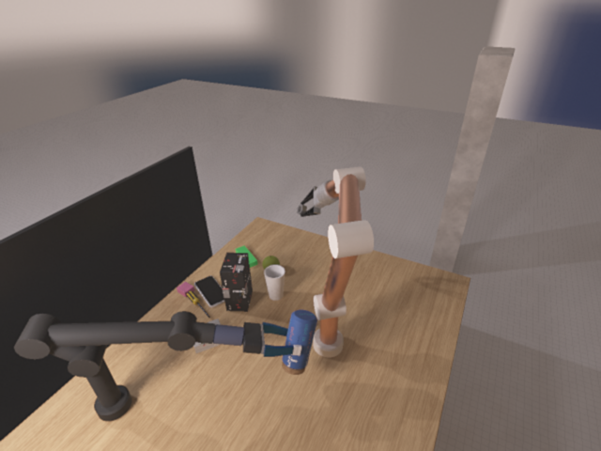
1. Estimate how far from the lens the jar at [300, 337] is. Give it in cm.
85.9 cm
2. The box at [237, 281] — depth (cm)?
109.2 cm
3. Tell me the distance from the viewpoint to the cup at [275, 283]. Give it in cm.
115.1 cm
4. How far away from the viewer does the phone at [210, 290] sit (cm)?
123.3 cm
